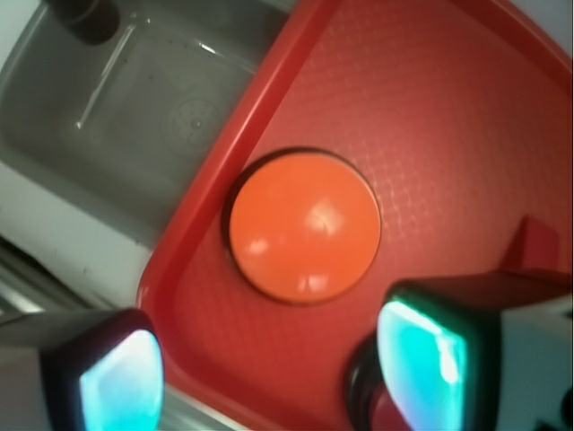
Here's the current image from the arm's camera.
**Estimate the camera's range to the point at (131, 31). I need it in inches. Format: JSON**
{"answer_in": 6.7}

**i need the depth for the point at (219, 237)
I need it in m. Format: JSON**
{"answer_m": 0.163}

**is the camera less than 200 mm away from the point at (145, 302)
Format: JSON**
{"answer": true}

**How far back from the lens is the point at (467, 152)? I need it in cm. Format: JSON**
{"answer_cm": 16.0}

